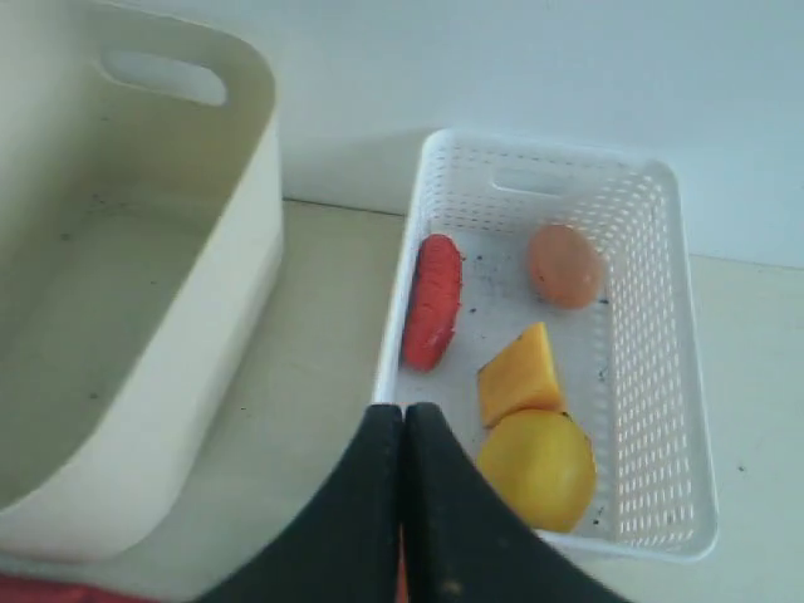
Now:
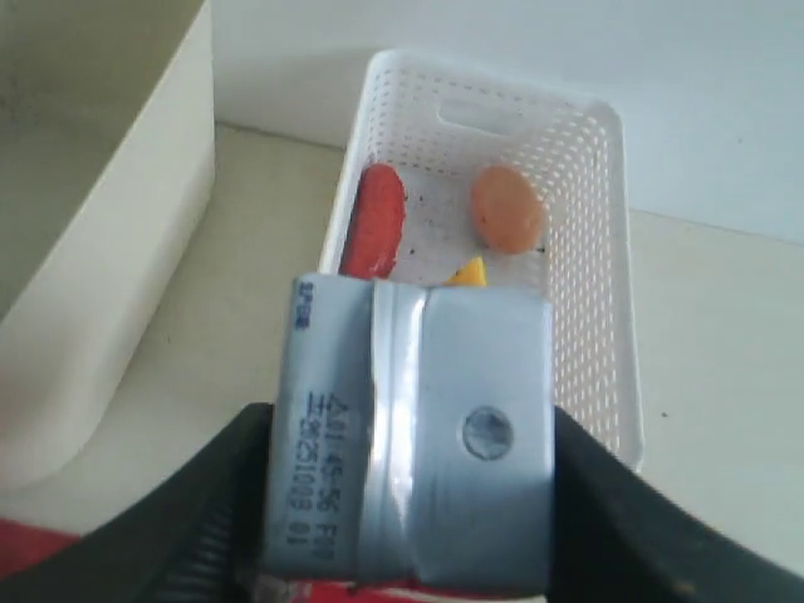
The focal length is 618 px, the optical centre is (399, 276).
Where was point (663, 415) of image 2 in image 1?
[740, 469]
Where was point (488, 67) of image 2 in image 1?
[538, 134]
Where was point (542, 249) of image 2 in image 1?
[604, 300]
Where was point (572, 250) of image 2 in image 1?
[635, 305]
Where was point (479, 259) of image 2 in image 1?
[540, 324]
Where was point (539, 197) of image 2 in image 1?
[598, 249]
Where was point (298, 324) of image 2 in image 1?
moved
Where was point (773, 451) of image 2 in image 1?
out of view
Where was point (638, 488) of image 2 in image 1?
on the gripper
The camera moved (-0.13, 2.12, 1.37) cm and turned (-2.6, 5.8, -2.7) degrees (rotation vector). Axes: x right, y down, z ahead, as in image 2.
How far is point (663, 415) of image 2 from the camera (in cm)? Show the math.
In image 1: (740, 469)
Lens distortion: small
Without the rotation = (740, 469) rotated by (2.6, -5.8, 2.7) degrees = (651, 444)
Parallax in y = 444 - 415 = 29 px
Pixels from centre = 444 - 276 = 168 px
Depth = (focal length × move down - pixels from centre × move ahead) / parallax = (618 × 2.12 - 168 × 1.37) / 29 = (1310.16 - 230.16) / 29 = 1080 / 29 = 37.2 cm
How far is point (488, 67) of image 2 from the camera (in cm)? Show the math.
In image 1: (538, 134)
Lens distortion: small
Without the rotation = (538, 134) rotated by (2.6, -5.8, 2.7) degrees = (482, 112)
Parallax in y = 112 - 67 = 45 px
Pixels from centre = 112 - 276 = -164 px
Depth = (focal length × move down - pixels from centre × move ahead) / parallax = (618 × 2.12 - (-164) × 1.37) / 45 = (1310.16 - (-224.68)) / 45 = 1534.84 / 45 = 34.1 cm
